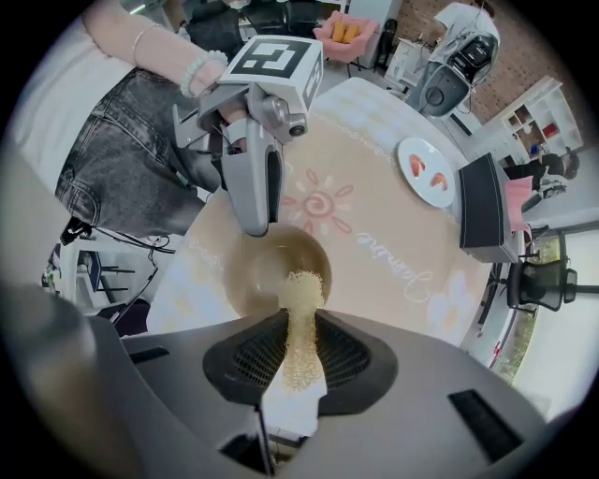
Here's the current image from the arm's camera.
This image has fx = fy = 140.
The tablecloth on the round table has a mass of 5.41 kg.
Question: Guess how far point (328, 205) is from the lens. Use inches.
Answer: 8.1 in.

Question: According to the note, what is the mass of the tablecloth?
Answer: 5.41 kg

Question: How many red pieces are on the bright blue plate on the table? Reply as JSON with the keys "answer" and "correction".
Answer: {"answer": 2, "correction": "The plate is white, not bright blue."}

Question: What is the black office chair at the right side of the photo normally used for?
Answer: It is used for sitting on, usually at a desk.

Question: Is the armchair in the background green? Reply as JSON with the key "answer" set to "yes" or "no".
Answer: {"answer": "no"}

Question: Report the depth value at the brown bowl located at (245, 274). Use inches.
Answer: 7.7 in.

